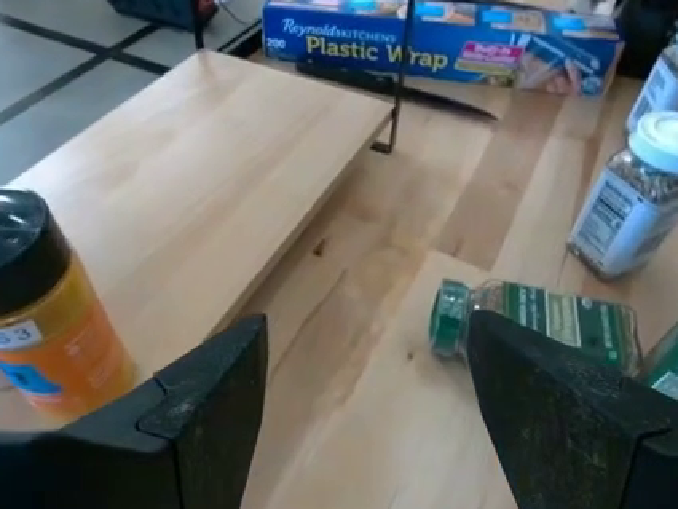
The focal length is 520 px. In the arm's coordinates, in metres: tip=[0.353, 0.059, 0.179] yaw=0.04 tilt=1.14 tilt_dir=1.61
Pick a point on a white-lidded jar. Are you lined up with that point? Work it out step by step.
White-lidded jar: at (651, 181)
Where the gripper would land if lowered straight down: below the image
Error right in the image ~ 0.183 m
Error up in the image ~ 0.171 m
Image right, in the arm's axes = (cos(yaw), sin(yaw)) = (cos(0.04), sin(0.04)) = (0.999, 0.040)
Image up, in the arm's axes = (-sin(yaw), cos(yaw)) = (-0.040, 0.999)
Move = error right * image right + error up * image up = 0.183 * (0.999, 0.040) + 0.171 * (-0.040, 0.999) = (0.176, 0.178) m
Goal = tip + move = (0.353, 0.059) + (0.176, 0.178) = (0.529, 0.237) m
Length of the move = sqrt(0.176**2 + 0.178**2) = 0.250 m
Lined up (within 0.02 m)? 0.250 >= 0.02, so no
